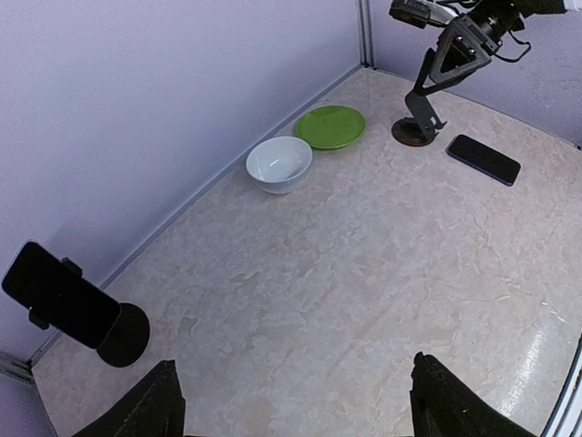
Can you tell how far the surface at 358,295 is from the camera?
0.442m
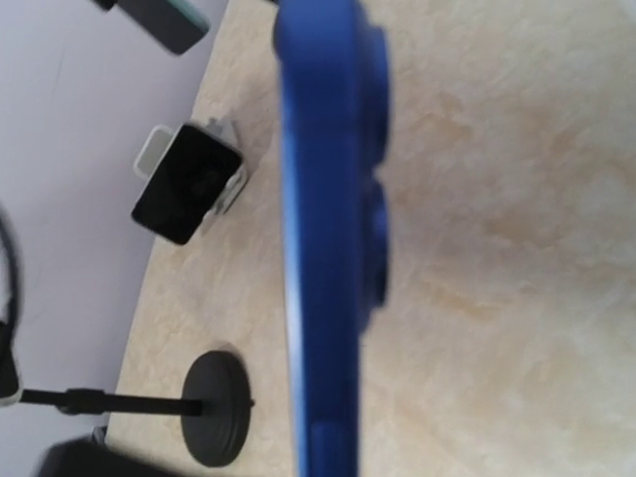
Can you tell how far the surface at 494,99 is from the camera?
0.354m
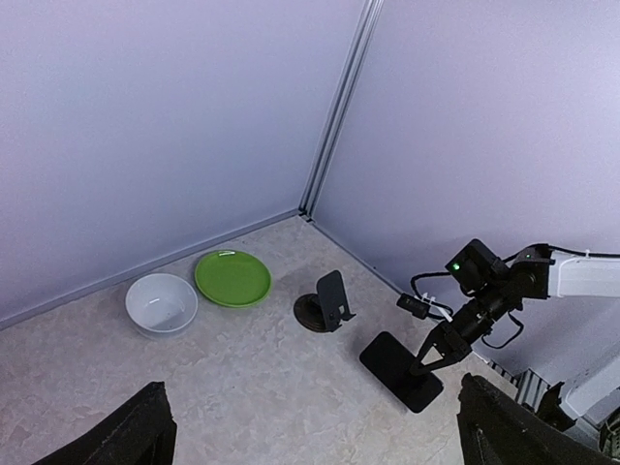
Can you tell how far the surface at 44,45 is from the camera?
0.285m
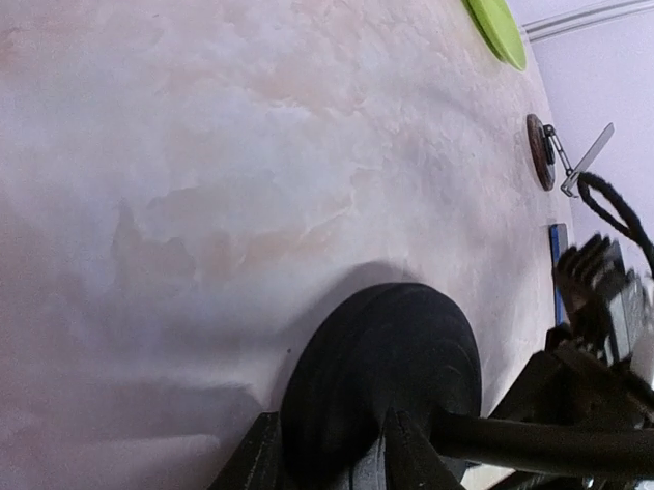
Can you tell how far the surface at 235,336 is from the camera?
0.093m
